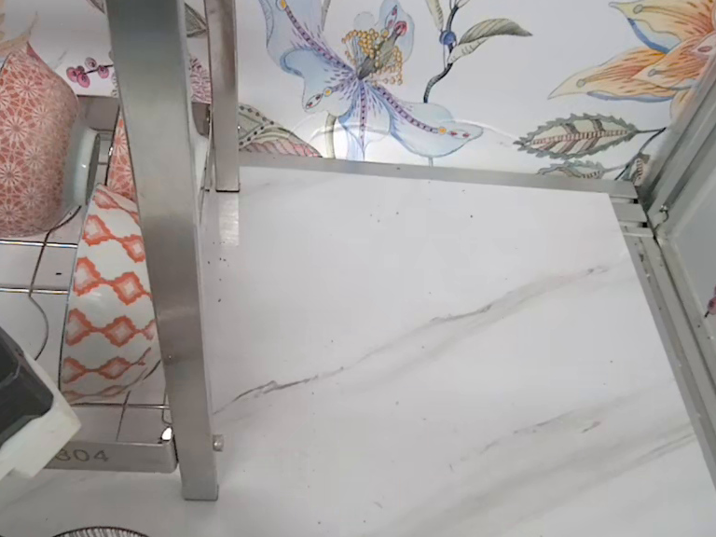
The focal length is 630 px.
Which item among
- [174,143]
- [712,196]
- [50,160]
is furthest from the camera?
[712,196]

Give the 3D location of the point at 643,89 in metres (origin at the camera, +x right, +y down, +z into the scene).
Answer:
(0.238, -0.138, 0.587)

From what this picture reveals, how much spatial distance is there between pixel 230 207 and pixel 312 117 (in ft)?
0.424

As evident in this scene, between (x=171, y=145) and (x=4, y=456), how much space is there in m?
0.105

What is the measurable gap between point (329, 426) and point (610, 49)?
37.9cm

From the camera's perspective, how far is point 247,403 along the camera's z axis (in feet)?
1.322

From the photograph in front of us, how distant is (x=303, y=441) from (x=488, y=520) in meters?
0.121

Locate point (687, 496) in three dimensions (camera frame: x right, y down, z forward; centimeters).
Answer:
(20.4, 13.6, 40.5)

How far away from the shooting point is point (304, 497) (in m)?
0.366

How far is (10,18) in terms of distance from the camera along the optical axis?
0.523 metres

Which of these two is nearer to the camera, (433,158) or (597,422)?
(597,422)

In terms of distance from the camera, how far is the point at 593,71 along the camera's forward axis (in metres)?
0.578

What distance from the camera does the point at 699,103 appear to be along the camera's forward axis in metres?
0.574

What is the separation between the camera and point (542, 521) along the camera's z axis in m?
0.379

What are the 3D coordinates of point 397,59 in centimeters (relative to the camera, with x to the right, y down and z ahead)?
(2.9, -16.5, 57.1)

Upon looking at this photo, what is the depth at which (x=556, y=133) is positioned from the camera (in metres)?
0.618

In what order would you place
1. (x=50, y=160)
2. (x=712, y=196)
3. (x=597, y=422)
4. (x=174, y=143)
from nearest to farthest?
(x=174, y=143) < (x=50, y=160) < (x=597, y=422) < (x=712, y=196)

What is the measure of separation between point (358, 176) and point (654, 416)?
293mm

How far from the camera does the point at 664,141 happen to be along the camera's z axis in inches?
24.23

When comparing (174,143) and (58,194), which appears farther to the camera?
(58,194)

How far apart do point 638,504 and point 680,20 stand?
356mm

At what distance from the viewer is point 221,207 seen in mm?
521

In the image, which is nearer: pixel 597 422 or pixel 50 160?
pixel 50 160
